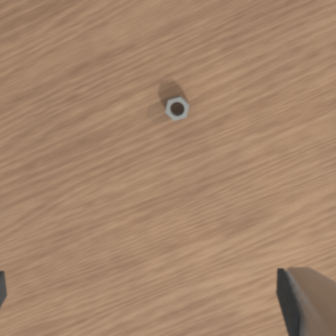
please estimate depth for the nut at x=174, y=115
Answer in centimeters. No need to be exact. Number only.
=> 34
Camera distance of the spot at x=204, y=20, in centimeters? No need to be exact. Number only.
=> 33
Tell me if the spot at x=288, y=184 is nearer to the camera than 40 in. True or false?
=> True
